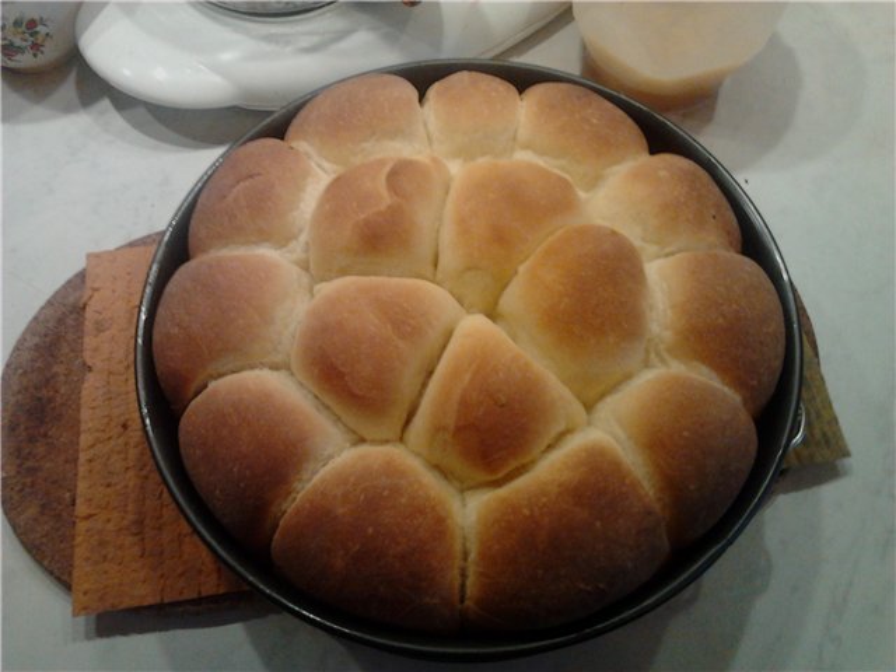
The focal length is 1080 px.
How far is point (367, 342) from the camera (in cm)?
39.9
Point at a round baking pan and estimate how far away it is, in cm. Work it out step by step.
Location: (483, 643)
Opposite edges: (158, 464), (797, 357)
Apparent size = √((797 − 158)² + (464 − 357)²) = 648 px
Physical size ≈ 25.5 cm
Depth = focal length × physical size / apparent size = 1080 × 25.5 / 648 = 42.5 cm
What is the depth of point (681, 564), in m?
0.418
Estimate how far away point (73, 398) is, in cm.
51.3
